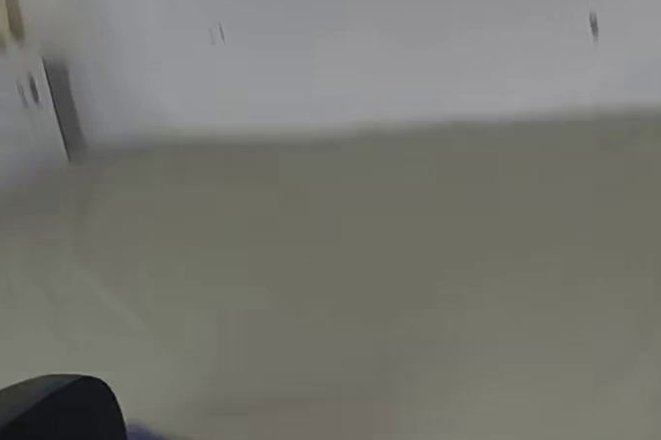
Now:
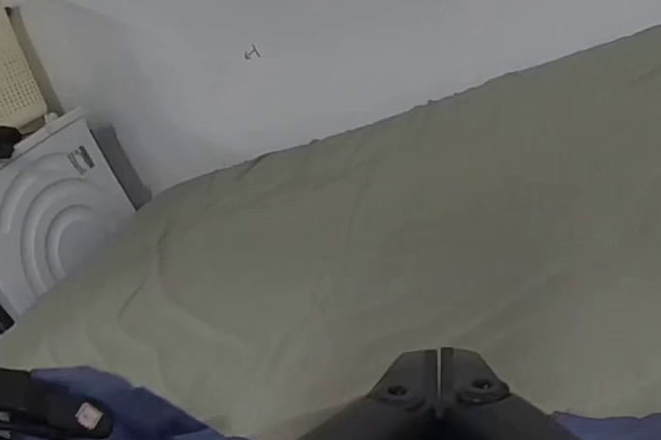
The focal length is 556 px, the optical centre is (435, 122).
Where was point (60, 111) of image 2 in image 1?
[20, 37]
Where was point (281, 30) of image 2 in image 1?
[250, 20]
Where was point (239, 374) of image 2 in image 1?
[123, 344]
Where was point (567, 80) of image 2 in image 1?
[508, 140]
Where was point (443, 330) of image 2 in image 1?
[323, 351]
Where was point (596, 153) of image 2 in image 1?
[513, 218]
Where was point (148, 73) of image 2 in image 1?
[113, 26]
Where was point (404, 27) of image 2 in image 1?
[368, 49]
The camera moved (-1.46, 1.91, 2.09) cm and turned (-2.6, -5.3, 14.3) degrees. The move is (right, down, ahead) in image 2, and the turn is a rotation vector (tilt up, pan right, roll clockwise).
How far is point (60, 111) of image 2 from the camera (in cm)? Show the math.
Match in image 1: (20, 37)
Lens distortion: too large to triangulate
Depth by eye ≈ 168.0 cm
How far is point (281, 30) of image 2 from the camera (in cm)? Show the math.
Match in image 1: (250, 20)
Lens distortion: too large to triangulate
Depth by eye ≈ 142.4 cm
